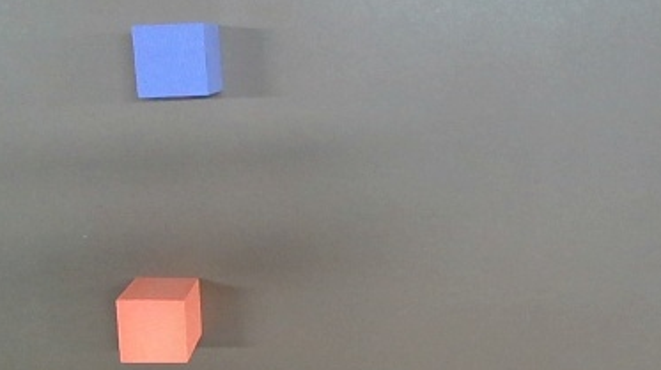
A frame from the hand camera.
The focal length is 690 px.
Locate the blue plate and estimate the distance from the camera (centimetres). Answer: I can't see the blue plate here.
